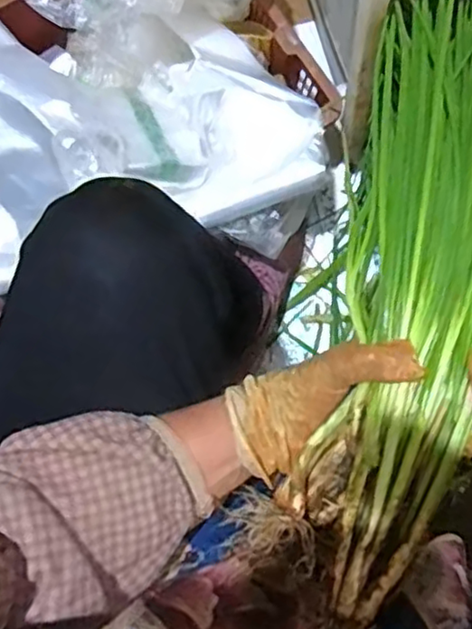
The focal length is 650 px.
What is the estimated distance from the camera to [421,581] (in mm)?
541

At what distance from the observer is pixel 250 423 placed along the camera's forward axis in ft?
1.34

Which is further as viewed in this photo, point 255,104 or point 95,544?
point 255,104

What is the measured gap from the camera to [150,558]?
392mm

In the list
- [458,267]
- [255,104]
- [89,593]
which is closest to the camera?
[89,593]

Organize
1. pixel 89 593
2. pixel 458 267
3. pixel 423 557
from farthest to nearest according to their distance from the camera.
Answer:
1. pixel 423 557
2. pixel 458 267
3. pixel 89 593

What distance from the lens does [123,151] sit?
60.6 cm

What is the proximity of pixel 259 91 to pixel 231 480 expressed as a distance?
0.40 m

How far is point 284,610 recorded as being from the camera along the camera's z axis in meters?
0.44

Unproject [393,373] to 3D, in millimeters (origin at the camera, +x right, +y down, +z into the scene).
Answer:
(93, 33, 383)

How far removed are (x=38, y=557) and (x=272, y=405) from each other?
147 millimetres

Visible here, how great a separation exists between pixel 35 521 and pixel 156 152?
1.254 feet

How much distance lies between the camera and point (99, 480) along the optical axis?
376 millimetres

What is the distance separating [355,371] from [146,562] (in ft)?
0.51

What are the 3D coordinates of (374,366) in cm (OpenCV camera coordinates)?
(8.2, 2.8, 38.3)

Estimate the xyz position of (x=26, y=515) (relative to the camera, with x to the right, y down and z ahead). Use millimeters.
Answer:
(-99, 93, 344)

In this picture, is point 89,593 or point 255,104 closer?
point 89,593

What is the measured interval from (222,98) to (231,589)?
0.43 metres

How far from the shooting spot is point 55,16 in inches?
25.61

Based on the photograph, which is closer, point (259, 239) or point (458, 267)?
point (458, 267)

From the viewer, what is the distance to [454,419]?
0.39 meters

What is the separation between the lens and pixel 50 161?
60.7cm

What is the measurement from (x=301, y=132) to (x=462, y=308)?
31.4 cm
